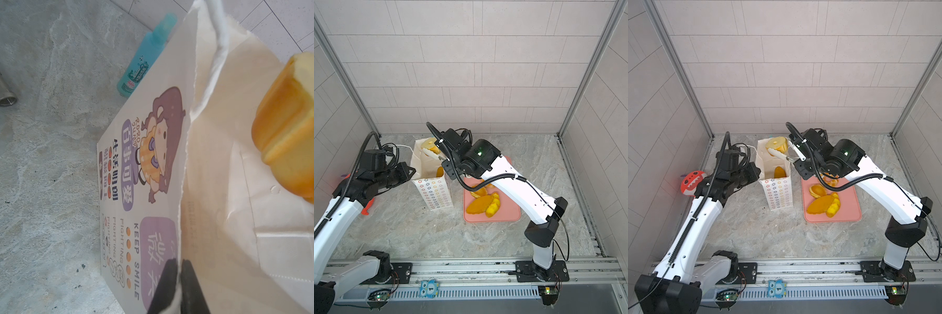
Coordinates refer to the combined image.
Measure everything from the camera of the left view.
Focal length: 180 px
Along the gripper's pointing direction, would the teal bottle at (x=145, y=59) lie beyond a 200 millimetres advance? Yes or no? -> yes
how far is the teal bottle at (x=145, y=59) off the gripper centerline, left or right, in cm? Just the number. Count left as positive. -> 4.8
